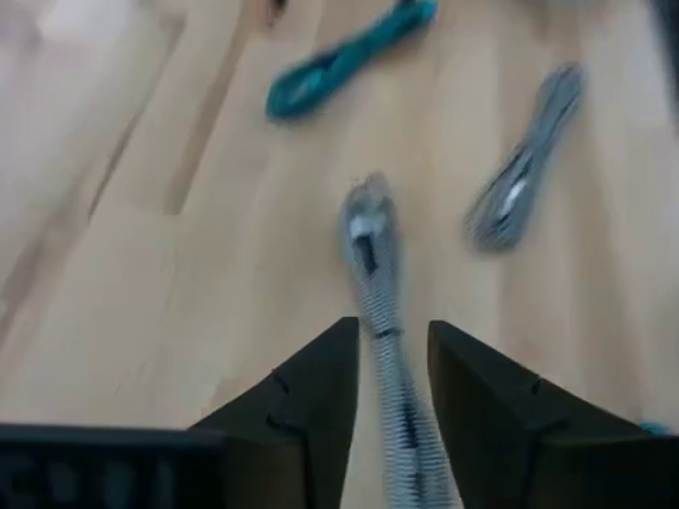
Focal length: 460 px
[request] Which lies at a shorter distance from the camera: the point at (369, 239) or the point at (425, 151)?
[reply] the point at (369, 239)
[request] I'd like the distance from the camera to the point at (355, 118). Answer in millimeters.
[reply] 293 millimetres
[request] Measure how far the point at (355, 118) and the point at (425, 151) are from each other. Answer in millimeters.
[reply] 49 millimetres
